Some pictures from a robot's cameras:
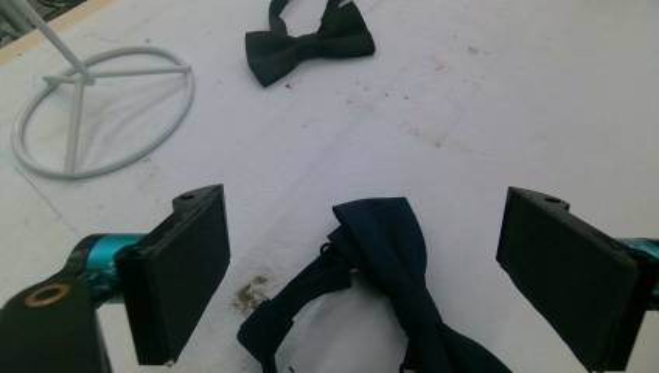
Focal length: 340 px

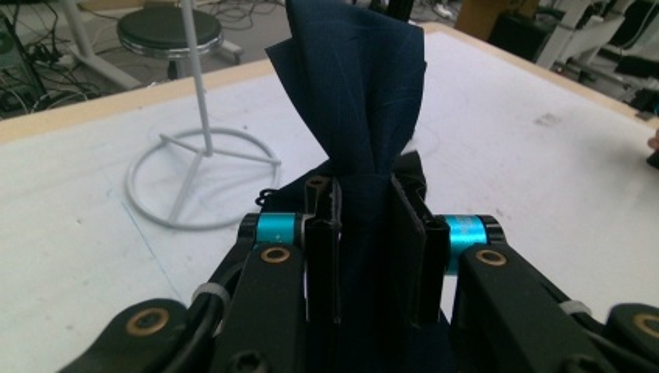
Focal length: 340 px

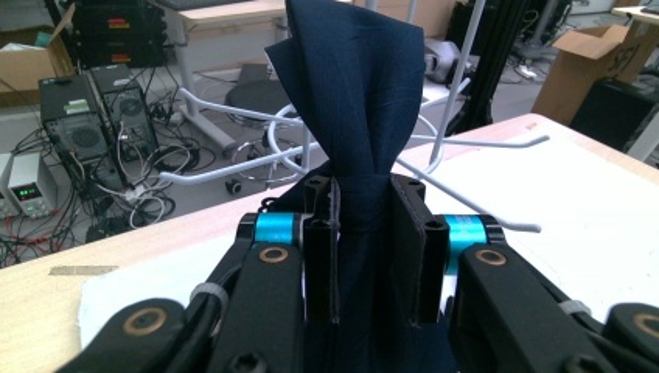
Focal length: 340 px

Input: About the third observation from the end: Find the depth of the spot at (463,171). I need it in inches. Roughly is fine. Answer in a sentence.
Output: The camera is 8 inches from the spot at (463,171).
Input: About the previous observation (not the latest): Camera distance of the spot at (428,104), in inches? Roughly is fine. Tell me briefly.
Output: Somewhere near 18 inches.
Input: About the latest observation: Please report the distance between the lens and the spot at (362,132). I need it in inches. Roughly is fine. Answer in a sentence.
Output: That's 4 inches.
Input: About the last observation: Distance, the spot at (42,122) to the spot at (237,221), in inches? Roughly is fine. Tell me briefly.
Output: Just about 43 inches.
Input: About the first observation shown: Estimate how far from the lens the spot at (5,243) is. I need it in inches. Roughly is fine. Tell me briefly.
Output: About 8 inches.
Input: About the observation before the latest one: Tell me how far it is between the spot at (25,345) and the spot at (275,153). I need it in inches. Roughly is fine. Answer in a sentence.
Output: I get 9 inches.
